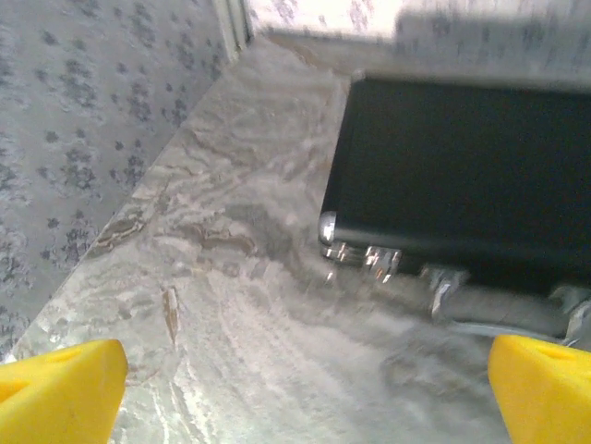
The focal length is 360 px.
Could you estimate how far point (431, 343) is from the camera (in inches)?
10.98

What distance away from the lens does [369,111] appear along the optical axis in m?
0.340

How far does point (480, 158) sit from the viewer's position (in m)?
0.296

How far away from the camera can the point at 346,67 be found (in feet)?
1.636

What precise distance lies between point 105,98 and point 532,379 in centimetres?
44.1

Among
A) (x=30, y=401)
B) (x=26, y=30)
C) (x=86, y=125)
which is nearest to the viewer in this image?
(x=30, y=401)

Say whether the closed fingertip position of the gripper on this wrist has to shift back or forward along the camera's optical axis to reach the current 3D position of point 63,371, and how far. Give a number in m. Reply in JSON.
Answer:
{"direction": "back", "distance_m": 0.020}

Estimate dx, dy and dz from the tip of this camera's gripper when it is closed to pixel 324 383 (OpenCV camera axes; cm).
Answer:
(1.7, 8.5, 17.7)

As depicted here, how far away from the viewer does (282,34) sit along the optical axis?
0.565 metres

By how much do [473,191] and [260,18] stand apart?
1.535ft

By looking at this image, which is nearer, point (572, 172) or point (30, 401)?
point (30, 401)

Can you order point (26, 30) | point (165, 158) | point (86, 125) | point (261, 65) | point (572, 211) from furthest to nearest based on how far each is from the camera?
point (261, 65)
point (165, 158)
point (86, 125)
point (26, 30)
point (572, 211)

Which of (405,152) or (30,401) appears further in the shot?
(405,152)

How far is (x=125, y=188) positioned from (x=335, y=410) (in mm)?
349

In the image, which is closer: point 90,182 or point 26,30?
point 26,30

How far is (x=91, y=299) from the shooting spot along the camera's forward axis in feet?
1.073

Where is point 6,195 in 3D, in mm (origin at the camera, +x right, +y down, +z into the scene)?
(-256, -23, 312)

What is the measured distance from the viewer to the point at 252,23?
0.586m

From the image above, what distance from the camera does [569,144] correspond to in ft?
0.972

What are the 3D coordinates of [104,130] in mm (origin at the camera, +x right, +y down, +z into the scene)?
(-216, -101, 398)

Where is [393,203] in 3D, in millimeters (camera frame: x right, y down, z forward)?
(72, -14, 278)

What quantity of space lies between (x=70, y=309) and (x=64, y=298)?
0.015 meters

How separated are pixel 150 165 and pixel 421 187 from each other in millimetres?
350

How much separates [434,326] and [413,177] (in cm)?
12.0

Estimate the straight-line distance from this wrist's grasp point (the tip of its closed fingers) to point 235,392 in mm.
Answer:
207

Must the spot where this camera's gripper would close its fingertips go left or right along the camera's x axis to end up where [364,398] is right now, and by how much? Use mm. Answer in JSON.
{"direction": "right", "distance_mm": 45}

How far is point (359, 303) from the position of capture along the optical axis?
303mm
